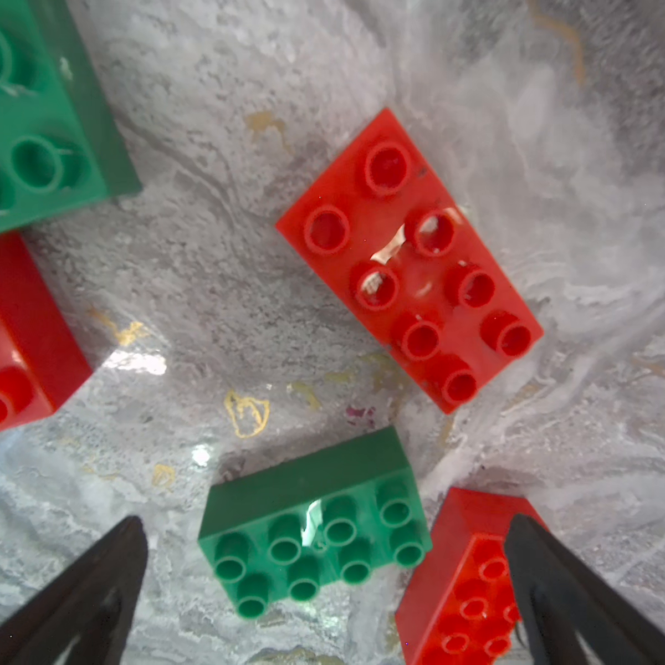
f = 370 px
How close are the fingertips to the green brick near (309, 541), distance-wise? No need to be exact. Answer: Approx. 0.02 metres
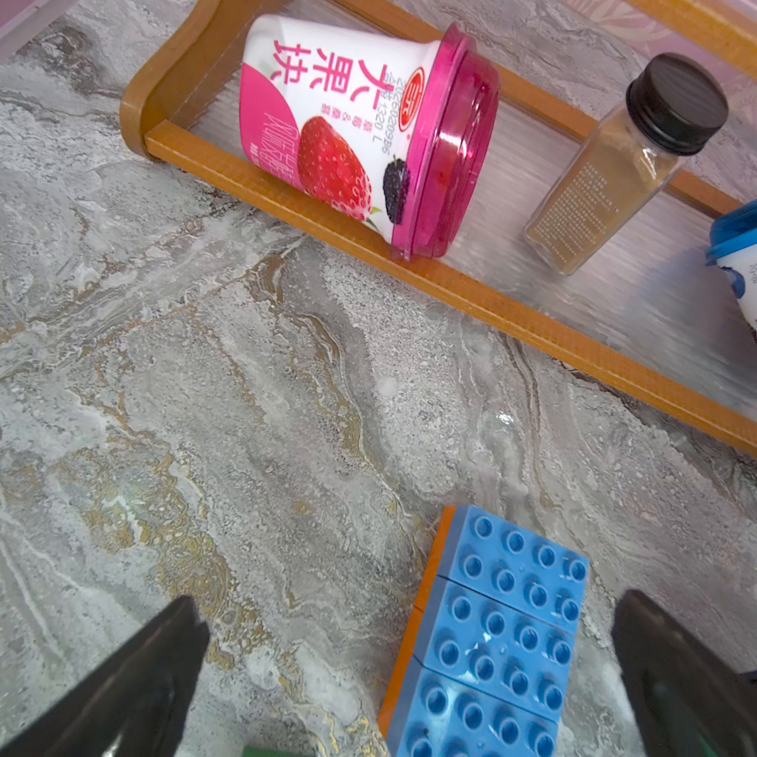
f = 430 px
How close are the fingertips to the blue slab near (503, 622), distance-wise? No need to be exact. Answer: Approx. 0.10 metres
